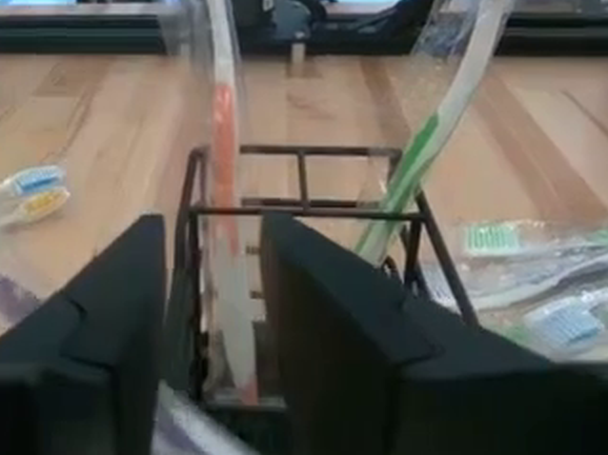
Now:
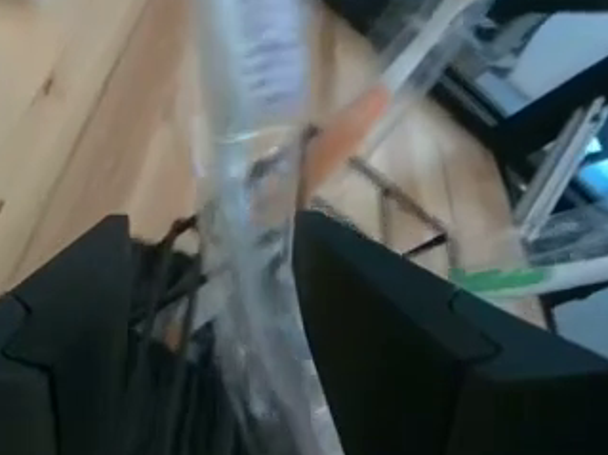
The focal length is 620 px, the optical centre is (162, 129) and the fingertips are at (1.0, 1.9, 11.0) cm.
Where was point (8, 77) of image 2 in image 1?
[54, 271]
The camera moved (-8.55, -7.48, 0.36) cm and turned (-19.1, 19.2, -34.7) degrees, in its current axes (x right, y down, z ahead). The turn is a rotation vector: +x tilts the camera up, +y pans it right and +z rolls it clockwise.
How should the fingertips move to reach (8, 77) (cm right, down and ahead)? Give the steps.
Match in image 1: (54, 271)
Lens distortion: small
Without the rotation = (54, 271) rotated by (19.1, -19.2, 34.7) degrees = (-179, -90)
Parallax in x = -179 - 8 = -187 px
Pixels from centre = -179 - 162 = -341 px
Depth = (focal length × move right - pixels from centre × move ahead) / parallax = (620 × (-8.55) - (-341) × 0.36) / (-187) = (-5301 - (-122.76)) / (-187) = -5178.24 / (-187) = 27.7 cm
Right of the camera = (x - centre x) × depth / focal length = (8 - 162) × 27.7 / 620 = -6.9 cm
Down from the camera = (y - centre y) × depth / focal length = (77 - 129) × 27.7 / 620 = -2.3 cm
Offset = (right, down, depth) - fingertips = (-6.9, -2.3, 27.7) - (1.0, 1.9, 11.0) = (-7.9, -4.2, 16.7) cm
Between the fingers? no
